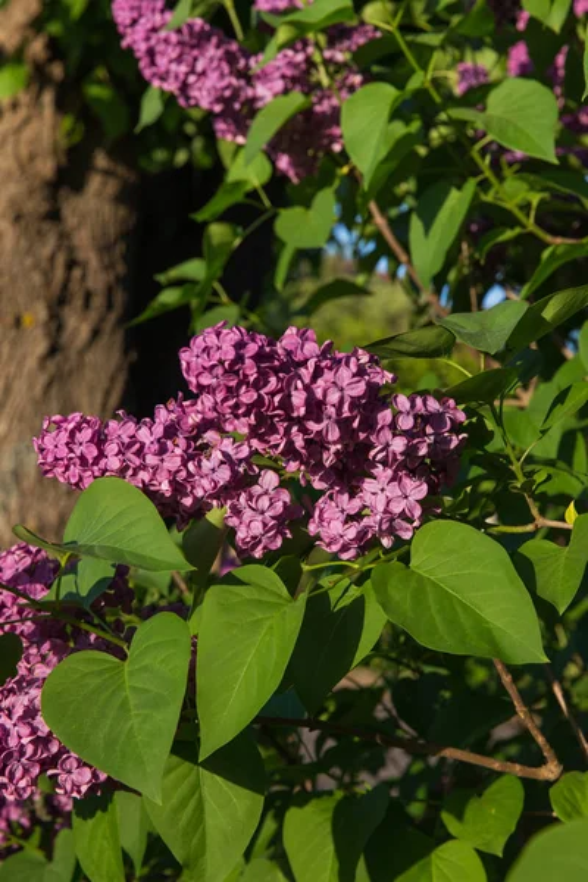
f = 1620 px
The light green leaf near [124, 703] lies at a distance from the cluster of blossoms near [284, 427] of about 14 centimeters.
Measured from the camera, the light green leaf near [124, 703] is 68 centimeters away.
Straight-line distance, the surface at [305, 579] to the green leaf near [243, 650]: 10 centimeters.
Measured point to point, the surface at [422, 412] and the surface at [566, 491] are 22 centimeters apart.
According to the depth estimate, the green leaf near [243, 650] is 68 centimeters from the camera.
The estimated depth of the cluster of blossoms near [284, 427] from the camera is 72 centimeters.
